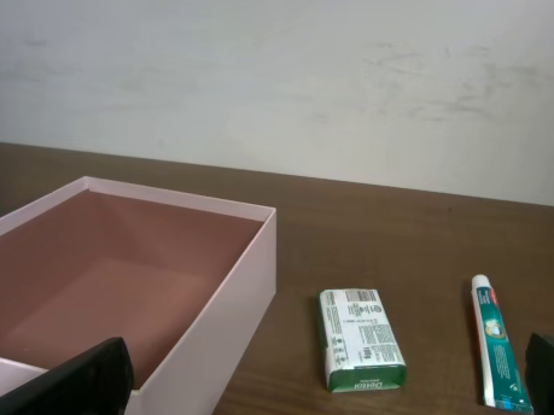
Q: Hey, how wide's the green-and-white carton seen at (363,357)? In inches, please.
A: 2.1
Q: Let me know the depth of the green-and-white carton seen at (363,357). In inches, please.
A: 11.0
